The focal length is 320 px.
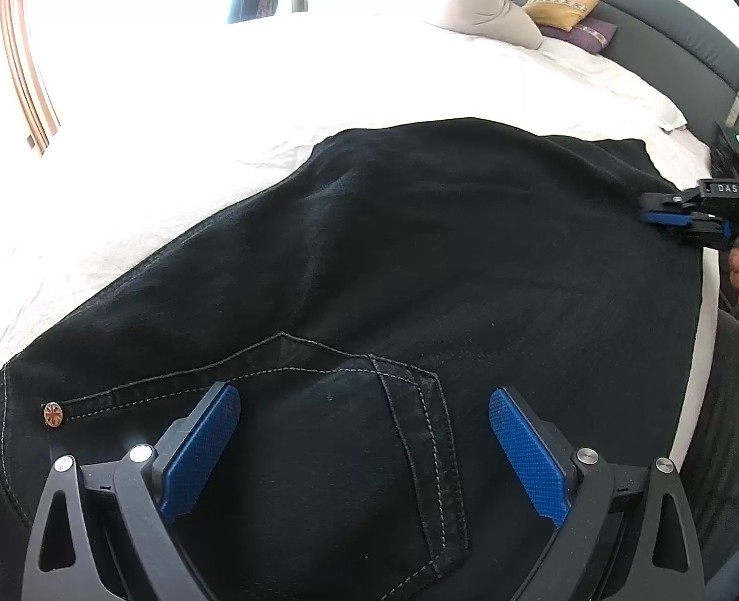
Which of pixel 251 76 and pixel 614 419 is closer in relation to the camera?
pixel 614 419

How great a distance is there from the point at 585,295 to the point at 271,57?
0.552m

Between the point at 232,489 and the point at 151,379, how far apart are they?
55 millimetres

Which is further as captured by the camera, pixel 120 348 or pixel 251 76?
pixel 251 76

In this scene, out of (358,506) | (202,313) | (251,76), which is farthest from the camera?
(251,76)

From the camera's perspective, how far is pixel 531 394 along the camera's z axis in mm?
122

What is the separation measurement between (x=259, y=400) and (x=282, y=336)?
27 mm

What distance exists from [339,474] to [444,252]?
111mm

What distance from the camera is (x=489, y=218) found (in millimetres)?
169

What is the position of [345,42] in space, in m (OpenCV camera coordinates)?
(-0.046, -0.509, 0.473)

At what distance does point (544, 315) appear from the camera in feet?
0.464

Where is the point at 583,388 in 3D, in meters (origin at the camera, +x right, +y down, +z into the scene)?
(0.105, 0.043, 0.126)

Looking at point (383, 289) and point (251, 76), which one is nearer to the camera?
point (383, 289)

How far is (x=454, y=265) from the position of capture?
0.494 feet

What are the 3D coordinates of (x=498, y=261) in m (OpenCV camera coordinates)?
(0.067, -0.020, 0.155)

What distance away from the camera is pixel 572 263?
0.163 m

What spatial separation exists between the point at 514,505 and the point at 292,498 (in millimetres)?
85

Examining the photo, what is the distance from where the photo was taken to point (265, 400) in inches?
4.49

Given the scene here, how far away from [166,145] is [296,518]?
0.977ft

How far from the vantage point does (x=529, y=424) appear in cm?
8.8

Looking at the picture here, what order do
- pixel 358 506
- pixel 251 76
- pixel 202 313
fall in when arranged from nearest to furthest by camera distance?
pixel 358 506 → pixel 202 313 → pixel 251 76

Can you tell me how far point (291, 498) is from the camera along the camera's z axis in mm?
95

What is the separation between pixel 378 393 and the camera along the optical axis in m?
0.116
